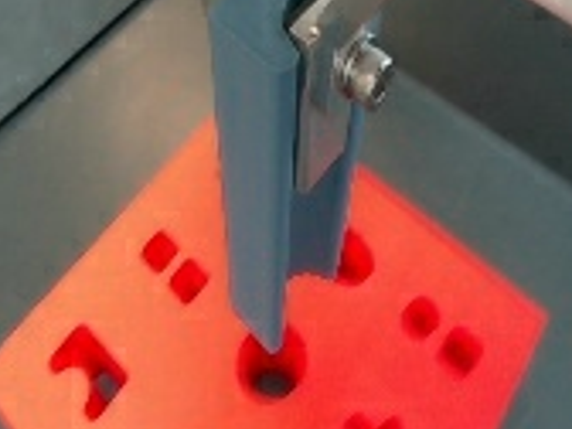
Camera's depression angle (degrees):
53
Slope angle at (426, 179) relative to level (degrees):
0
